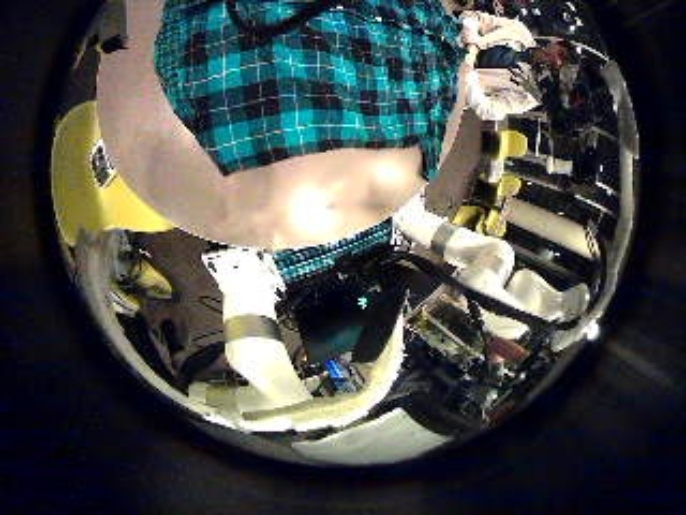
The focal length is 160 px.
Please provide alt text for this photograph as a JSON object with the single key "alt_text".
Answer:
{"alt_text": "A circular fisheye view of a cluttered indoor space, with checked fabric, yellow objects and white jointed parts surrounded by a dark border."}
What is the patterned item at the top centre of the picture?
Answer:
Checked cloth, possibly a garment
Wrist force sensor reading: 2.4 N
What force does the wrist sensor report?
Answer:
2.4 N
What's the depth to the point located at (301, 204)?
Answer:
Approximately 24.2 cm
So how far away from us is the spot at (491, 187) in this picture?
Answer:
Approximately 234.3 cm
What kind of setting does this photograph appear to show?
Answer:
A cluttered indoor space
